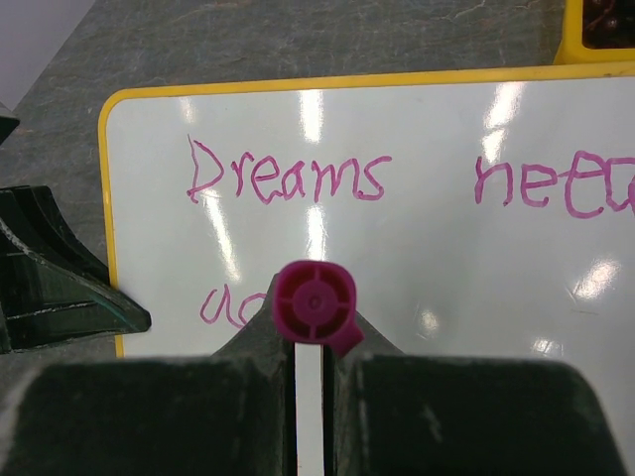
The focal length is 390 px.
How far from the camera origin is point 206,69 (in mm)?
501

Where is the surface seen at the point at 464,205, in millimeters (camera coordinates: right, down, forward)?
(71, -16, 184)

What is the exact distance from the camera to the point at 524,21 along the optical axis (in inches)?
16.05

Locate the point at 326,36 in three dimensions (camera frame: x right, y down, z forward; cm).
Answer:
(1.4, -24.8, 47.2)

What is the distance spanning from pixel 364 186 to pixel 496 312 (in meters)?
0.089

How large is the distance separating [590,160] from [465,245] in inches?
2.47

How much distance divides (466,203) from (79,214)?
0.436 metres

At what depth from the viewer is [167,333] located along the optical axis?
25.8cm

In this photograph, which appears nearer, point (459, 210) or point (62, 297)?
point (459, 210)

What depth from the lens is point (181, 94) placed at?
0.730ft

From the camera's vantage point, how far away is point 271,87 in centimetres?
20.4

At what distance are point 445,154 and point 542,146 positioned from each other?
0.041 m

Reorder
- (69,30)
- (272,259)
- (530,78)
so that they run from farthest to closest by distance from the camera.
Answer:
(69,30)
(272,259)
(530,78)

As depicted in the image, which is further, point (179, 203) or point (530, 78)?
point (179, 203)

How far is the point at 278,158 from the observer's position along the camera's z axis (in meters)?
0.211

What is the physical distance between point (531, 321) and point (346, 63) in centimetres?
36.3

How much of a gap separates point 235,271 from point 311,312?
0.558 feet

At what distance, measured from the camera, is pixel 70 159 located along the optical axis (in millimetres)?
493

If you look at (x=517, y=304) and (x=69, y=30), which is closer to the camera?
(x=517, y=304)

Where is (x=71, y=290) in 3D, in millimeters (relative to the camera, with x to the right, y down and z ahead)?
(-156, 33, 246)

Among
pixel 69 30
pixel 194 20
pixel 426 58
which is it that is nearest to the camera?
pixel 426 58

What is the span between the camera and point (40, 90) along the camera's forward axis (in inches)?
22.66

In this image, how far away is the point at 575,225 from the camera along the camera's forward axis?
0.559 ft
